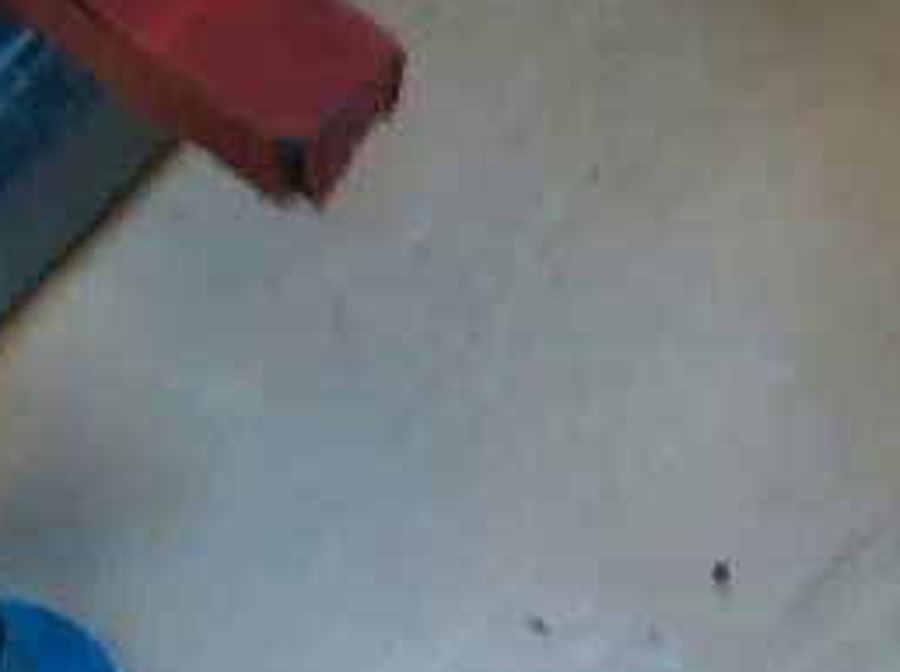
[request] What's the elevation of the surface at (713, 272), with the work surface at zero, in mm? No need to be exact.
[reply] 0 millimeters.
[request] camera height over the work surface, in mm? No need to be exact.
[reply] 406 millimeters.
